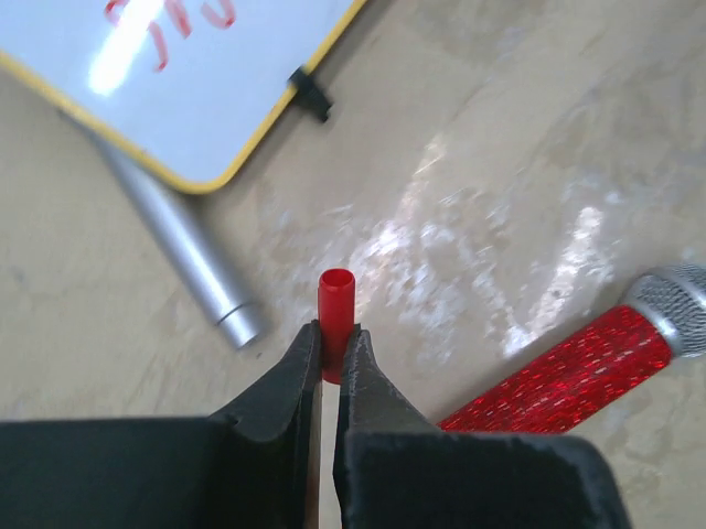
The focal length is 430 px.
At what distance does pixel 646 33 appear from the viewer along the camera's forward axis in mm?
281

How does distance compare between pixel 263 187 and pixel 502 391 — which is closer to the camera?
pixel 502 391

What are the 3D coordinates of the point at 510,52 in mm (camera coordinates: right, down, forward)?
(102, -146, 289)

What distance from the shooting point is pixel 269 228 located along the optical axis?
288 mm

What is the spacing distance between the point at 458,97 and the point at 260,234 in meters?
0.161

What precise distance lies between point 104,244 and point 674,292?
13.78 inches

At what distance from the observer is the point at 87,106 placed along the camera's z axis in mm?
238

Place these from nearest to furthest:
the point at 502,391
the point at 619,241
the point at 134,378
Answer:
the point at 502,391
the point at 619,241
the point at 134,378

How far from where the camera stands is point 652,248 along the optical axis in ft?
0.852

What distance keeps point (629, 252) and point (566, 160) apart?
69 mm

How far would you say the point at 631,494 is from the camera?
0.240m

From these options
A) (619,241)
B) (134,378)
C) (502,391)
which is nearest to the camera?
(502,391)

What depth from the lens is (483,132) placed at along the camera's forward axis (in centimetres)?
28.2

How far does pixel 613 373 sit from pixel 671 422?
2.67 inches

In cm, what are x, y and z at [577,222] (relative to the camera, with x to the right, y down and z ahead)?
(13.6, -2.9, 26.7)

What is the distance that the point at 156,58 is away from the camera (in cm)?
24.5

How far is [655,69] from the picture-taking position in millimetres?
277

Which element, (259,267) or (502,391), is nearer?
(502,391)

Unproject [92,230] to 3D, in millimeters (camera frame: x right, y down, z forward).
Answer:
(-190, -26, 303)

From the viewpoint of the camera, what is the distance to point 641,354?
21.3cm

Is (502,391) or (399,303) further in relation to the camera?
(399,303)

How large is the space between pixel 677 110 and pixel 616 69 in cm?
4.6

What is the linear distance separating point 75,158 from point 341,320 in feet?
0.953
